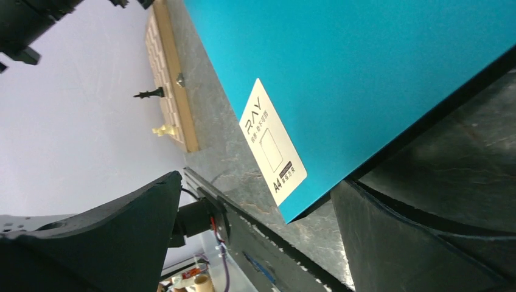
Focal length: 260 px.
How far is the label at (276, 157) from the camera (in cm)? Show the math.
Physical size ≈ 7.9 cm
Edge pixels: (248, 98), (293, 191)
Size in pixels = √((293 − 248)² + (191 − 98)²) = 103 px
Depth = focal length × physical size / size in pixels = 260 × 7.9 / 103 = 19.9 cm
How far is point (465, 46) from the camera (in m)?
0.080
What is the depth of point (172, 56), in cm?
49.1
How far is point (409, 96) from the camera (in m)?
0.098
